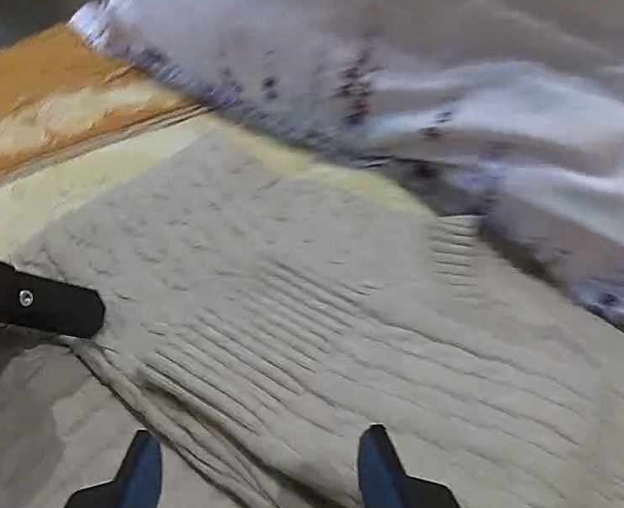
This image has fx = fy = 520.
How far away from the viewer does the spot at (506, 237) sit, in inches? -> Approx. 11.3in.
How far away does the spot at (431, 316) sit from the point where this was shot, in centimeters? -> Approx. 23.1cm.
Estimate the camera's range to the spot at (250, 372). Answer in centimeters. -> Approx. 18.9cm.
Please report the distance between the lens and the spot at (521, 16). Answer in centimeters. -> Approx. 24.5cm.
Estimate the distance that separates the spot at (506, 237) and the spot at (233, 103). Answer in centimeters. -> Approx. 21.8cm.
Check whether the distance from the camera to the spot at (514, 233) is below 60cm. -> Yes.
